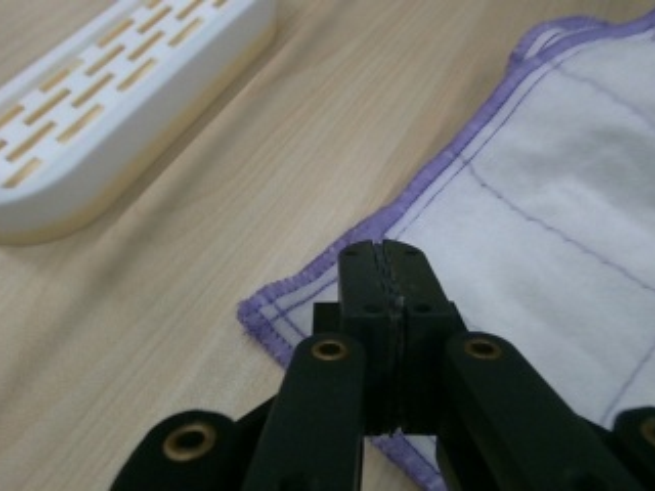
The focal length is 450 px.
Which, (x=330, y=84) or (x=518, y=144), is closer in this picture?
(x=518, y=144)

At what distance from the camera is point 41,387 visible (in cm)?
13.6

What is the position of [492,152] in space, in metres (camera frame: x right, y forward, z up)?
(0.061, 0.162, 0.034)

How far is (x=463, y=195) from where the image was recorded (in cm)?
16.0

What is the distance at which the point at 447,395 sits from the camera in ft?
0.24

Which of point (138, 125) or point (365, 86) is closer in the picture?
point (138, 125)

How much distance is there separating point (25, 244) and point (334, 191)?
11.2 cm

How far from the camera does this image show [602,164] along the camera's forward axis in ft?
0.49

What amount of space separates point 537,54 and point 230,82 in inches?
4.91

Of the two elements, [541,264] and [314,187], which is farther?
[314,187]

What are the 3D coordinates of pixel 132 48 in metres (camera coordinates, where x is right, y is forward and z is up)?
(-0.084, 0.193, 0.085)

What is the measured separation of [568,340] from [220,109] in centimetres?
16.0

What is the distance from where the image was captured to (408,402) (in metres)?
0.08

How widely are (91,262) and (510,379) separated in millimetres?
144

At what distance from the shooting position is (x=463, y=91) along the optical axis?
0.20m

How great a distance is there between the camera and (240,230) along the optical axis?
16.2 cm

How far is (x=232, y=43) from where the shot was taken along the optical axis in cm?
18.6

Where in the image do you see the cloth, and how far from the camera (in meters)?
(625, 226), 0.148 meters
